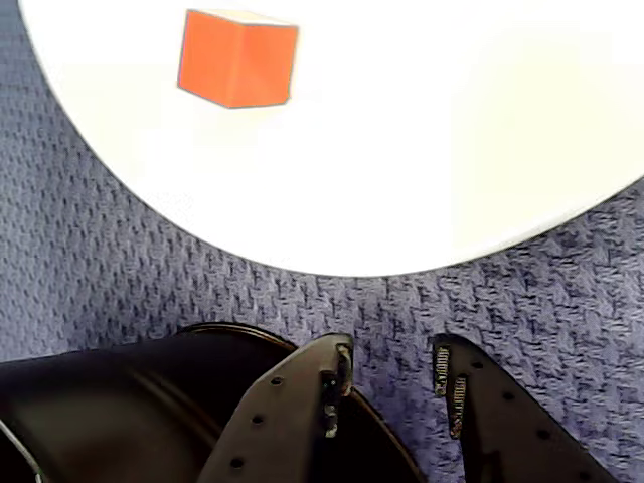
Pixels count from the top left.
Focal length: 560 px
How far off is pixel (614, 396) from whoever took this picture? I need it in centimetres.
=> 12.0 centimetres
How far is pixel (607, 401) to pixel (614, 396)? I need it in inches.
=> 0.1 inches
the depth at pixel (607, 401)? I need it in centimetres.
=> 12.1 centimetres
